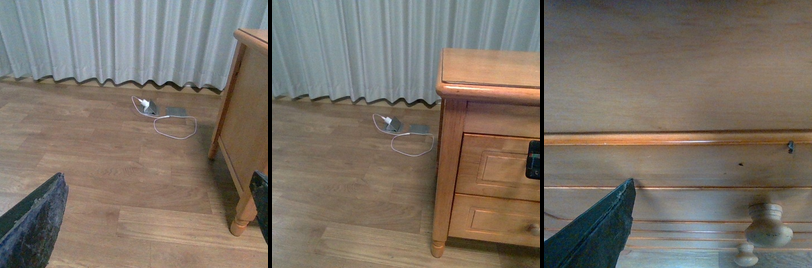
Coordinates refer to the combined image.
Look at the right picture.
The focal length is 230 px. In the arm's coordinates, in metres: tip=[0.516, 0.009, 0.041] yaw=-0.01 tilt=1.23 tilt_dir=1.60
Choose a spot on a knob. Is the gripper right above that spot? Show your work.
Knob: pixel (769, 230)
Where the gripper would land: (724, 183)
Offset right in the picture ≈ 0.021 m
Offset up in the picture ≈ -0.012 m
Picture right, in the arm's axes = (cos(yaw), sin(yaw)) = (cos(-0.01), sin(-0.01)) = (1.000, -0.010)
Picture up, in the arm's axes = (-sin(yaw), cos(yaw)) = (0.010, 1.000)
Move = offset right × picture right + offset up × picture up = 0.021 × (1.000, -0.010) + (-0.012) × (0.010, 1.000) = (0.021, -0.012) m
Target = tip + move = (0.516, 0.009) + (0.021, -0.012) = (0.537, -0.003) m
Length of the move = √(0.021² + (-0.012)²) = 0.024 m
Lined up (within 0.02 m)? 0.024 ≥ 0.02, so no
